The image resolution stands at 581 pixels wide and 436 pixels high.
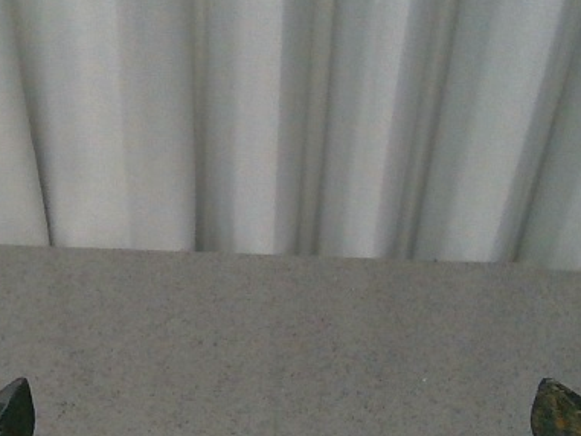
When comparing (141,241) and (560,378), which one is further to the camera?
(141,241)

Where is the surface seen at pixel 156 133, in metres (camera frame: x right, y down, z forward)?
(-0.141, -0.089, 0.633)

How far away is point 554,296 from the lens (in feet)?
2.186

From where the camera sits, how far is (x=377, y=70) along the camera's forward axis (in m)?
0.642

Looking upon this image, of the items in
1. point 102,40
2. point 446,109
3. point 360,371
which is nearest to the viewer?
point 360,371

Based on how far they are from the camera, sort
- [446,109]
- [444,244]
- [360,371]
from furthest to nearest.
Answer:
[444,244] → [446,109] → [360,371]

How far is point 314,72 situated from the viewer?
2.154 feet

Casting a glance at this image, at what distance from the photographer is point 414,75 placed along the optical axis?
0.643 meters

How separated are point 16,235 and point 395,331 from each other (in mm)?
438

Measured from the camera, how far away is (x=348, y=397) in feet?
1.645

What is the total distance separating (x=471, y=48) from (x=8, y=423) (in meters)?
0.653

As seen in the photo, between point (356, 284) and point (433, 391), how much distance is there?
16.8 cm

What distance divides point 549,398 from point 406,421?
409 mm

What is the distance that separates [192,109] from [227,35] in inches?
3.24

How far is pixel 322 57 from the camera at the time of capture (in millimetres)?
653

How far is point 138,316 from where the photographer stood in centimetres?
57.9

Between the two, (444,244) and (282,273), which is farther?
(444,244)

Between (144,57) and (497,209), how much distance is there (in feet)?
1.397

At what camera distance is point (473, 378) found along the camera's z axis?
1.759 ft

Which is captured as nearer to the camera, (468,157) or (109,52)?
(109,52)

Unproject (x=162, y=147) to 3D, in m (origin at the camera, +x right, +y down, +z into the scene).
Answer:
(-0.137, -0.075, 0.642)

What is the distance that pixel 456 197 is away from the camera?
729 millimetres

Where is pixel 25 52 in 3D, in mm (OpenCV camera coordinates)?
(-269, -168, 599)
